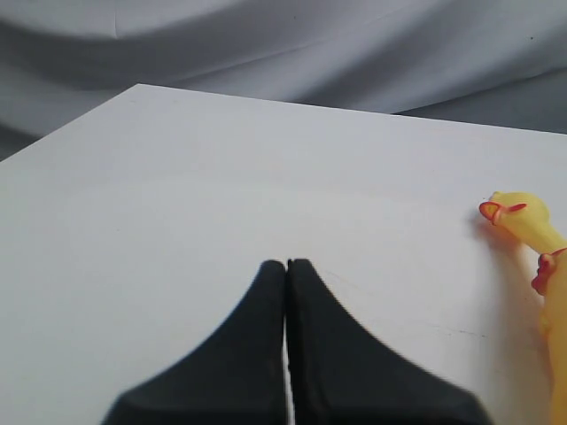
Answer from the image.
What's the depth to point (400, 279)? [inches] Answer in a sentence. Measured from the camera, point (400, 279) is 14.9 in away.
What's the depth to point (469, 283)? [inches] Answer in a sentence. Measured from the camera, point (469, 283) is 14.8 in away.
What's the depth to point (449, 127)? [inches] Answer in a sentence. Measured from the camera, point (449, 127) is 25.6 in away.
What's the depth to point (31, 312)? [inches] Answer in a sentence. Measured from the camera, point (31, 312) is 13.5 in away.
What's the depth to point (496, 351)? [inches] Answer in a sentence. Measured from the camera, point (496, 351) is 12.5 in away.
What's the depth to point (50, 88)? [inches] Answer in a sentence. Measured from the camera, point (50, 88) is 45.0 in away.
